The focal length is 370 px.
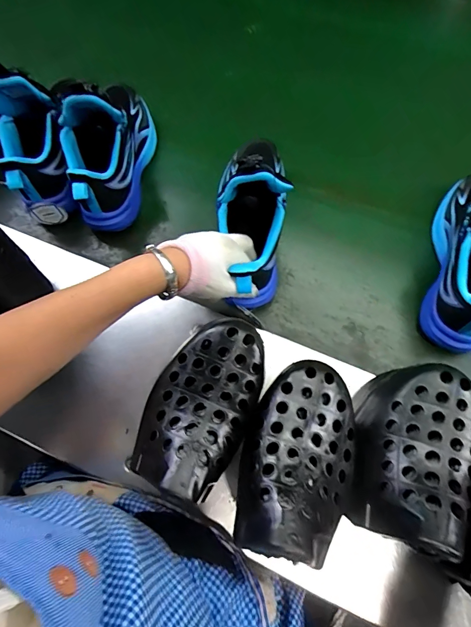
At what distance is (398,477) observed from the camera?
0.30 m

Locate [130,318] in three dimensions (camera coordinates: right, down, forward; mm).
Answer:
(-138, 6, 483)

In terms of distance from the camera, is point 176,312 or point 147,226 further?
point 147,226

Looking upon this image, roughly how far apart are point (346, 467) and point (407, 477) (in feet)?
0.18

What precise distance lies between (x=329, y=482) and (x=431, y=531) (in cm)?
7.7

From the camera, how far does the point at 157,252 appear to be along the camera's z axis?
1.190 feet

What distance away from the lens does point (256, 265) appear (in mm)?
419

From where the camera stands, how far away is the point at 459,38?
798mm

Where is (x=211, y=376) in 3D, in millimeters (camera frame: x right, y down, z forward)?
(-19, 51, 295)

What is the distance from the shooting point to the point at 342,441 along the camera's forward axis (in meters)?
0.28

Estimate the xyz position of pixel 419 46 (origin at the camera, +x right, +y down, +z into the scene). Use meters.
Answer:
(0.408, -0.594, 0.815)

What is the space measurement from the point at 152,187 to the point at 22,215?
0.21m

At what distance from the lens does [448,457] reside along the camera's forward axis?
0.29 meters

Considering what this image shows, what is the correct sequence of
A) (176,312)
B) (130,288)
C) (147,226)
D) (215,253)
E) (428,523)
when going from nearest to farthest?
(428,523) → (130,288) → (215,253) → (176,312) → (147,226)

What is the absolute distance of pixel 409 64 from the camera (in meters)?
0.84

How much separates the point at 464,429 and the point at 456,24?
0.90 meters

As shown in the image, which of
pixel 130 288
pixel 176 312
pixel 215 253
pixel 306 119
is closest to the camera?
pixel 130 288

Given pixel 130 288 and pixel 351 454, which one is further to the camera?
pixel 130 288

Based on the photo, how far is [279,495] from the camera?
0.24 metres

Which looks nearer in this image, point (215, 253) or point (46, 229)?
point (215, 253)

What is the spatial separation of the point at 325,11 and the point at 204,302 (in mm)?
638

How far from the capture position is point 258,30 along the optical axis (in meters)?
0.70

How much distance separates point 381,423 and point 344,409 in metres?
0.06
